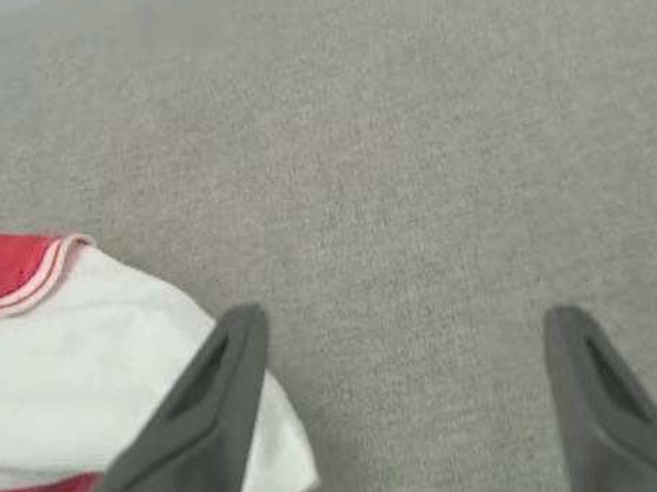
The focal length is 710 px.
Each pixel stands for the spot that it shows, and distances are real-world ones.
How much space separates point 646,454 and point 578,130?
7.45 inches

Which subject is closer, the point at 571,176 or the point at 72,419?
the point at 72,419

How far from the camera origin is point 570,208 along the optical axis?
22.5 cm

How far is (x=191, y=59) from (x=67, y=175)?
0.083 m

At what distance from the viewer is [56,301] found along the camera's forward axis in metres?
0.214

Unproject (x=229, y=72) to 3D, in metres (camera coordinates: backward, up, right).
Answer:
(-0.328, 0.079, -0.044)

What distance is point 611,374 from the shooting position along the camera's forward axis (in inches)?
3.54

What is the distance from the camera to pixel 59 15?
1.434ft

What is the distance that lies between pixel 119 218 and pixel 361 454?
142 mm

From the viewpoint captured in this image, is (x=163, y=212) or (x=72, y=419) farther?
(x=163, y=212)

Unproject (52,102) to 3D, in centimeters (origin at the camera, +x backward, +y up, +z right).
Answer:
(-35.8, 7.0, -13.3)

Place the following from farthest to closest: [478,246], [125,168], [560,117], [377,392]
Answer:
[125,168], [560,117], [478,246], [377,392]

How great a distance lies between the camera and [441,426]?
193 mm

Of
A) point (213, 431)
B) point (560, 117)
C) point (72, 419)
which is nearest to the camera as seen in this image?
point (213, 431)

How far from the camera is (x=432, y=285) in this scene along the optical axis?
0.725 feet

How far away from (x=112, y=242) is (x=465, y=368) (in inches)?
5.75

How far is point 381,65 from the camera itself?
300 mm

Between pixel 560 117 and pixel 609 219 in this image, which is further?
pixel 560 117

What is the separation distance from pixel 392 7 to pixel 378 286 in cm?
16.1

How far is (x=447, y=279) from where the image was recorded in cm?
22.0

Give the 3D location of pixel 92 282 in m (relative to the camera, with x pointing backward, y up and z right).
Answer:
(-0.218, -0.011, -0.070)

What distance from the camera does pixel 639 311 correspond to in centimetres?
19.6

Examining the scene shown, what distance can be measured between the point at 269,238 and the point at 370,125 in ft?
0.205
